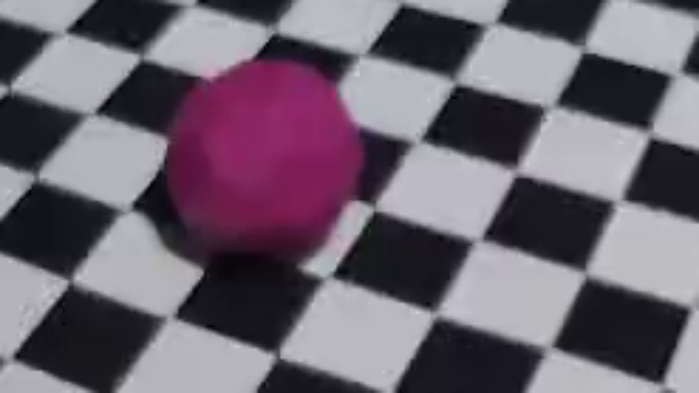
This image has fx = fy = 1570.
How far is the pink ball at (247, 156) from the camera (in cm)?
26.2
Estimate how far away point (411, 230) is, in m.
0.28
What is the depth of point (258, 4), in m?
0.32
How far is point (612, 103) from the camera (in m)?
0.31
